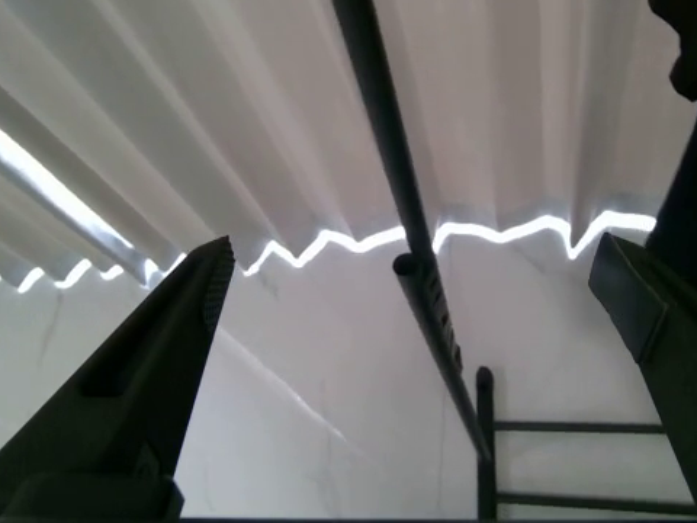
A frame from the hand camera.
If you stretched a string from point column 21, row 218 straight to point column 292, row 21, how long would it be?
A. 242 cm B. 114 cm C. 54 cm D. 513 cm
B. 114 cm
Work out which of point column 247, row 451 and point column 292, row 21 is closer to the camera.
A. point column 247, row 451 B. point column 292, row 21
B. point column 292, row 21
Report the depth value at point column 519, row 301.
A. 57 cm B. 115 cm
B. 115 cm
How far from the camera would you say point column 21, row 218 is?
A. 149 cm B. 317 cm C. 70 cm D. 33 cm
A. 149 cm
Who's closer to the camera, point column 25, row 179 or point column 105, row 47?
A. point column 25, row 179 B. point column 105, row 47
B. point column 105, row 47
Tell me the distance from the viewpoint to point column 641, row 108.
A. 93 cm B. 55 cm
A. 93 cm
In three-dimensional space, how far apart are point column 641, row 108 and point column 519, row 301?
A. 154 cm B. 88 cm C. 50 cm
C. 50 cm
